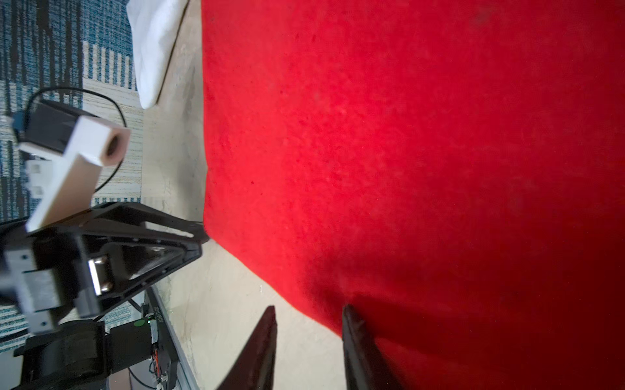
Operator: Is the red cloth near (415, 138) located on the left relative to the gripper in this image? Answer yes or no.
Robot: no
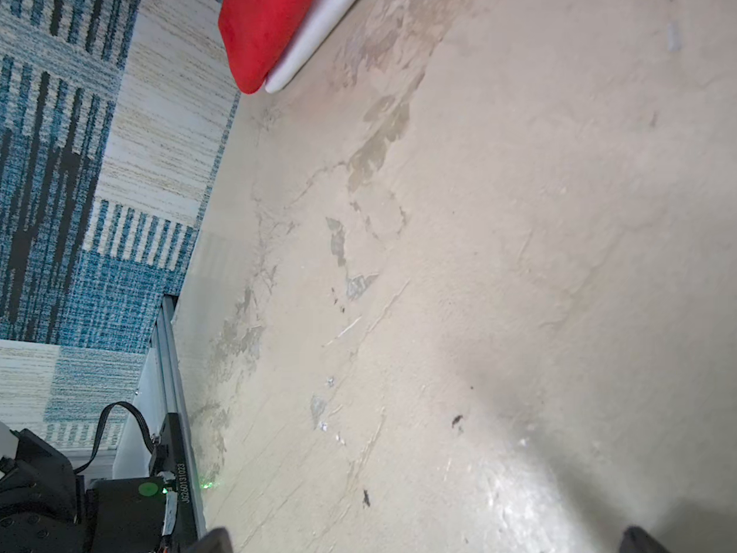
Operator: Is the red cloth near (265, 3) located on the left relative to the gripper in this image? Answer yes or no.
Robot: yes
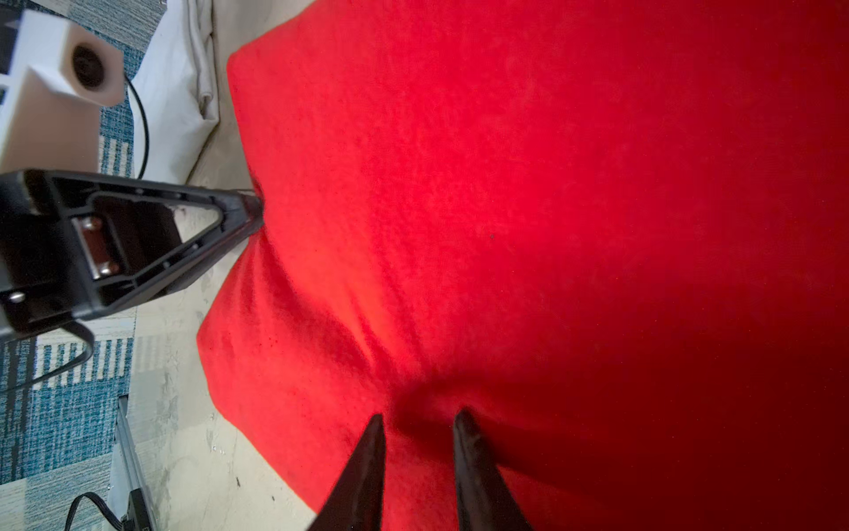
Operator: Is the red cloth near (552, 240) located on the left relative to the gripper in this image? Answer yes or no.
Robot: no
